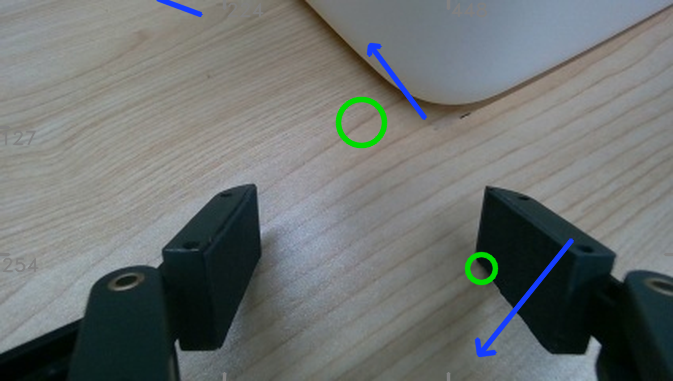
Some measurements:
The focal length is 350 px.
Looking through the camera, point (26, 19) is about 16 cm away.
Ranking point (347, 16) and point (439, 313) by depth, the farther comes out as point (347, 16).
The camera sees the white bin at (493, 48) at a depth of 10 cm.
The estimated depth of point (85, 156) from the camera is 12 cm.
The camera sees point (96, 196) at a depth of 11 cm.
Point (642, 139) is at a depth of 13 cm.
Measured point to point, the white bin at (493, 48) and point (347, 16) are 5 cm apart.
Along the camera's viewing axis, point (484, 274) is 10 cm out.
